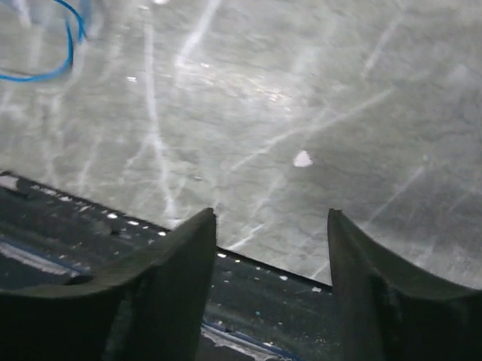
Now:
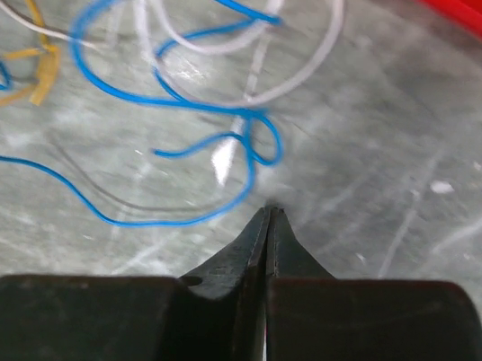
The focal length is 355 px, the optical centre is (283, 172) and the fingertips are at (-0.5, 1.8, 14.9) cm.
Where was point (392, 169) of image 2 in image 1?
out of view
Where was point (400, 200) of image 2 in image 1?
[137, 17]
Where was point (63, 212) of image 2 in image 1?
out of view
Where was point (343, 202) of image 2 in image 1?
[101, 27]
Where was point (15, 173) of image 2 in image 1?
out of view
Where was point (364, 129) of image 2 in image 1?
out of view
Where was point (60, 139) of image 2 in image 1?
out of view
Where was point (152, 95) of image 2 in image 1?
out of view
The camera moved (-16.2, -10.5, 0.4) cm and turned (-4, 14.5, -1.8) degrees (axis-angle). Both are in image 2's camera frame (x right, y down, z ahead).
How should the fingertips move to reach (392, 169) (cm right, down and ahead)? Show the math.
Match in image 1: out of view, so can't triangulate
Depth: about 13.9 cm
Right of the camera = (x - centre x) * depth / focal length = (392 - 283) * 13.9 / 355 = 4.3 cm
Down from the camera = (y - centre y) * depth / focal length = (169 - 172) * 13.9 / 355 = -0.1 cm
Offset = (right, down, depth) - fingertips = (4.3, -0.1, 13.9) - (-0.5, 1.8, 14.9) = (4.8, -1.9, -1.0) cm
Between the fingers? no
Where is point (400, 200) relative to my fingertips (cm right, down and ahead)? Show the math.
Match in image 1: (137, 17)
Lens distortion: small
Without the rotation = (137, 17) rotated by (4, -14.5, 1.8) degrees = (15, -48)
Parallax in x = 15 - 400 = -385 px
Pixels from centre = 15 - 283 = -268 px
Depth = (focal length * move right - pixels from centre * move ahead) / parallax = (355 * (-16.2) - (-268) * 0.4) / (-385) = (-5751 - (-107.2)) / (-385) = -5643.8 / (-385) = 14.7 cm
Right of the camera = (x - centre x) * depth / focal length = (400 - 283) * 14.7 / 355 = 4.8 cm
Down from the camera = (y - centre y) * depth / focal length = (200 - 172) * 14.7 / 355 = 1.2 cm
Offset = (right, down, depth) - fingertips = (4.8, 1.2, 14.7) - (-0.5, 1.8, 14.9) = (5.3, -0.6, -0.2) cm
Between the fingers? no
